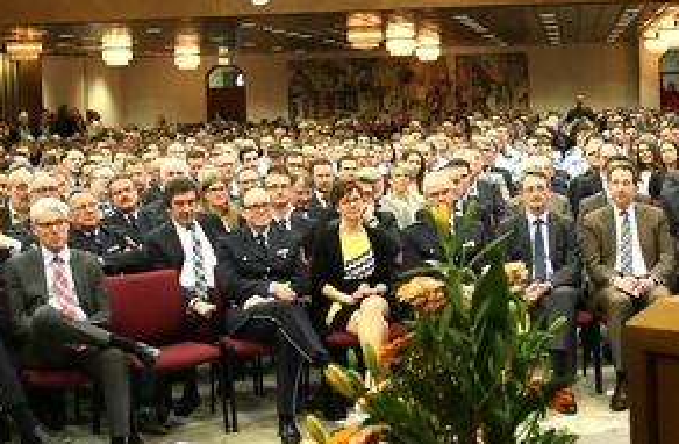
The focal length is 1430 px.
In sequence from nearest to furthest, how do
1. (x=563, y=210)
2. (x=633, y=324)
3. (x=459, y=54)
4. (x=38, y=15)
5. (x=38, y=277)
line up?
(x=633, y=324)
(x=38, y=277)
(x=563, y=210)
(x=38, y=15)
(x=459, y=54)

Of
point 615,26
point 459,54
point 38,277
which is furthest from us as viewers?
point 459,54

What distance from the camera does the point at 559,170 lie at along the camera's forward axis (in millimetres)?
11447

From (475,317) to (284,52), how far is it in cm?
2875

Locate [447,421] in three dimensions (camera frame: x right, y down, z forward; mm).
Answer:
(207, 380, 2730)

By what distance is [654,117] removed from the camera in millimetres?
19611

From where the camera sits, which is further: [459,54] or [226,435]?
[459,54]

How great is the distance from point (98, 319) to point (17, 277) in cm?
41

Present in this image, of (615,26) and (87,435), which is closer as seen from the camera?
(87,435)

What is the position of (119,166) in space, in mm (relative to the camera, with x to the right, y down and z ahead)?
(-1776, -455, 11647)

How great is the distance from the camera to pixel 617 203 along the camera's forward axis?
733cm

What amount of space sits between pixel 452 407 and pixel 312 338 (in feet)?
13.1

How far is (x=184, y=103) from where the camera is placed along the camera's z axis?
3298 cm

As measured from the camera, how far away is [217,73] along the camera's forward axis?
32786 mm

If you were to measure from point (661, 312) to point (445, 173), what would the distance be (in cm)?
466

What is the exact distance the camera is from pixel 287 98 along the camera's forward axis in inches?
1276

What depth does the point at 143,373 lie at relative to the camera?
22.6 feet

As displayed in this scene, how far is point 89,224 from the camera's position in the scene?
283 inches

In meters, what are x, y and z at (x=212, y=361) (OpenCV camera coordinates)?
(-0.62, 0.68, 7.10)

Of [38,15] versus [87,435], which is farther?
[38,15]

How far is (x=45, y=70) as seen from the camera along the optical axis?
30.4 metres

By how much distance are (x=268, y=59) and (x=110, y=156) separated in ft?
62.0

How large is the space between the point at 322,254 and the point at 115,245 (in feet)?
4.55
